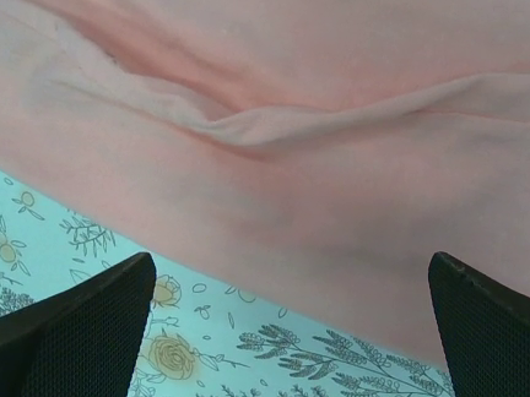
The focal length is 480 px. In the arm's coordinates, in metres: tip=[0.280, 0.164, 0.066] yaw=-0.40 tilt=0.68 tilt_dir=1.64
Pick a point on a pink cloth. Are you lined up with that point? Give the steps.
Pink cloth: pixel (307, 98)
Going straight down, the gripper lands at: (337, 214)
Offset right in the picture ≈ -0.013 m
Offset up in the picture ≈ 0.047 m
Picture right, in the arm's axes = (cos(yaw), sin(yaw)) = (cos(-0.40), sin(-0.40)) = (0.921, -0.389)
Picture up, in the arm's axes = (-sin(yaw), cos(yaw)) = (0.389, 0.921)
Move = offset right · picture right + offset up · picture up = -0.013 · (0.921, -0.389) + 0.047 · (0.389, 0.921) = (0.006, 0.048) m
Goal = tip + move = (0.280, 0.164) + (0.006, 0.048) = (0.286, 0.212) m
Distance to move = √(0.006² + 0.048²) = 0.048 m
Lined up (within 0.02 m)? 0.048 ≥ 0.02, so no
